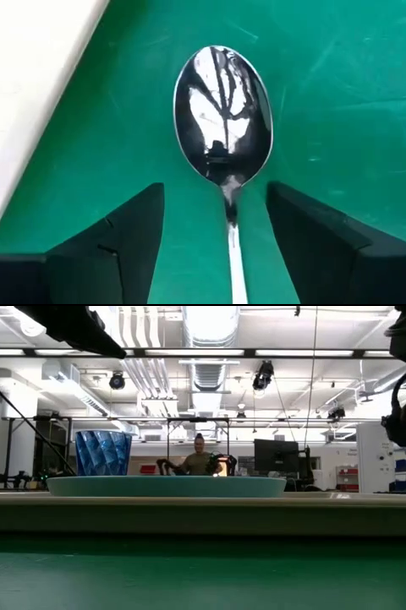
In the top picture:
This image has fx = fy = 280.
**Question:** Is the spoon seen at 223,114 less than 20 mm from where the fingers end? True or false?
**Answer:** False

